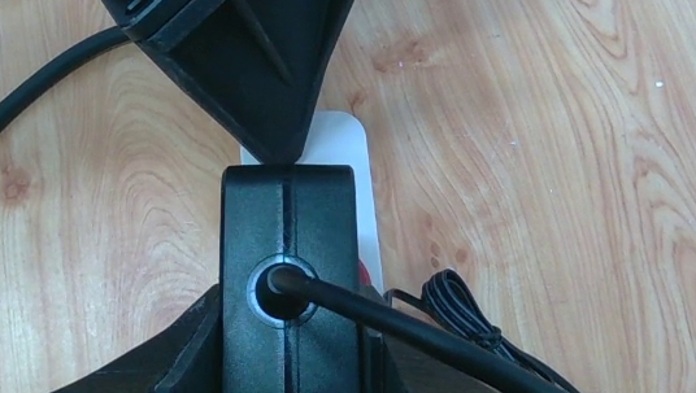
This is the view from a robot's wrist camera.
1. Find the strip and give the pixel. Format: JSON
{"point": [346, 142]}
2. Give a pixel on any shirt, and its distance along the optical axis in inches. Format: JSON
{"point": null, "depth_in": null}
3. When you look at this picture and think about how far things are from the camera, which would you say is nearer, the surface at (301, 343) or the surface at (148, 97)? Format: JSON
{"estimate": "surface at (301, 343)"}
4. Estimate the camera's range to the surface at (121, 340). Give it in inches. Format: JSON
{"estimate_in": 7.8}
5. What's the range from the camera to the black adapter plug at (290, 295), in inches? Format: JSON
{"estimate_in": 4.5}
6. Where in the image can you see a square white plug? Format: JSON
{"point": null}
